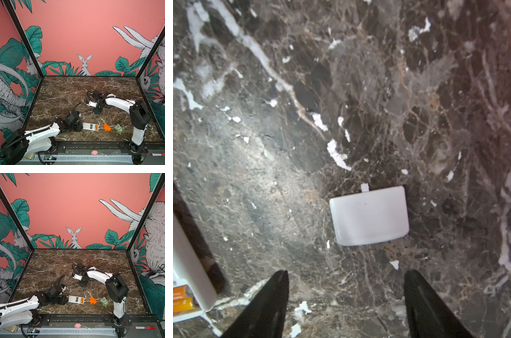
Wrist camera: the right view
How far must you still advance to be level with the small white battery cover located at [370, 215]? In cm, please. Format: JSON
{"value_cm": 3.9}

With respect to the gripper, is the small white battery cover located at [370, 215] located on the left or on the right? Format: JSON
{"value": "right"}

